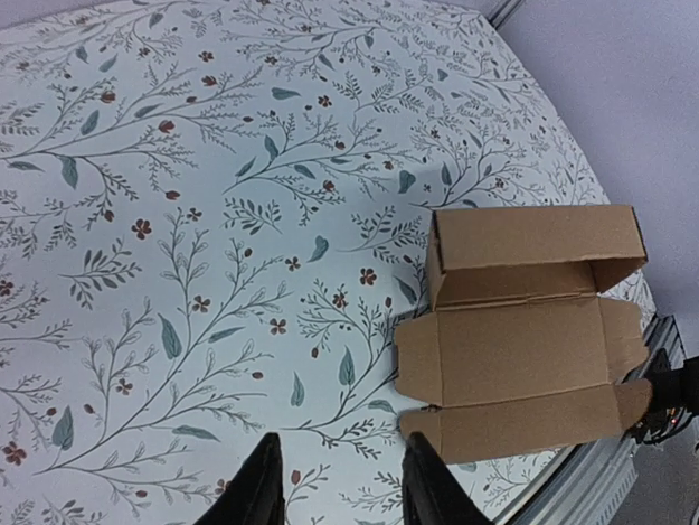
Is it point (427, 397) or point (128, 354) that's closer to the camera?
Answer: point (128, 354)
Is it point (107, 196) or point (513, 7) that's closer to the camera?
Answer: point (107, 196)
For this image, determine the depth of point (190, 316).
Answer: 0.27 meters
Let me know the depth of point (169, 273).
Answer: 0.27 meters
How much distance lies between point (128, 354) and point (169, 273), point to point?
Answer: 0.07 meters
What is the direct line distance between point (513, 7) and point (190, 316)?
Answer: 0.85 meters
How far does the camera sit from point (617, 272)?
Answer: 0.28 meters
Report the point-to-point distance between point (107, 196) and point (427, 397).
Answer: 0.32 meters
